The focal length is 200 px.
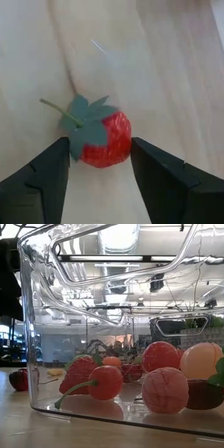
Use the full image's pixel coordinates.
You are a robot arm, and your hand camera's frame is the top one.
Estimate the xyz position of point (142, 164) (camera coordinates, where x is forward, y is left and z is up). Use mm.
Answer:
(92, -13, -23)

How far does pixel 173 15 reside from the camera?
12.5 cm

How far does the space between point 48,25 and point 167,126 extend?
92 millimetres

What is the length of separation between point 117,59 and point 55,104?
4.5 cm

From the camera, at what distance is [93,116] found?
11.0cm

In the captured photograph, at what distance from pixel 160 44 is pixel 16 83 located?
0.287ft

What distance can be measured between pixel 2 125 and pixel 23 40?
0.050m

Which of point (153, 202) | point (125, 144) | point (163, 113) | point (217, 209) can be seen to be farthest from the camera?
point (163, 113)

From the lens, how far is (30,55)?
0.362ft

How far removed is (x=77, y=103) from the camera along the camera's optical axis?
0.116m

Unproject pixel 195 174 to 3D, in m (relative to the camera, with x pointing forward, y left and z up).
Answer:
(0.070, -0.027, -0.020)

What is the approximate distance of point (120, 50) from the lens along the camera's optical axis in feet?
0.394

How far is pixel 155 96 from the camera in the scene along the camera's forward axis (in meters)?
0.126

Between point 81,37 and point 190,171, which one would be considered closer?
point 190,171

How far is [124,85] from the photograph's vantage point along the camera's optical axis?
0.122 metres

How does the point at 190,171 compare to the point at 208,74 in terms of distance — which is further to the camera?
the point at 208,74

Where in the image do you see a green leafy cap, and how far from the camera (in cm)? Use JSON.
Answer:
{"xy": [102, 140], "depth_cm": 10.2}

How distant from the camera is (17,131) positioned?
112 mm
